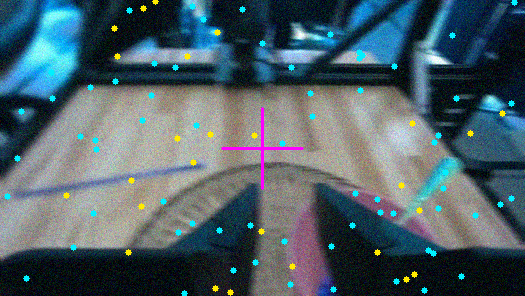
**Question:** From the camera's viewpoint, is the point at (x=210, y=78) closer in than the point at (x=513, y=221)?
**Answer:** nope

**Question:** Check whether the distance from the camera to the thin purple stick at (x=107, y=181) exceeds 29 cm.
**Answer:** yep

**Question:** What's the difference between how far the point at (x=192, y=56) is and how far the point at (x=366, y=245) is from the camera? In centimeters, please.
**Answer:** By about 63.4 cm.

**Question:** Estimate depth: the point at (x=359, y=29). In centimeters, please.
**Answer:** About 54.5 cm from the camera.

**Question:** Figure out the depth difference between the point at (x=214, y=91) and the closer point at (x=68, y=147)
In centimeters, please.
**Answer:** The gap is 13.9 cm.

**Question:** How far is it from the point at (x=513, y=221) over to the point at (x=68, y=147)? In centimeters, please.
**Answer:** approx 70.3 cm

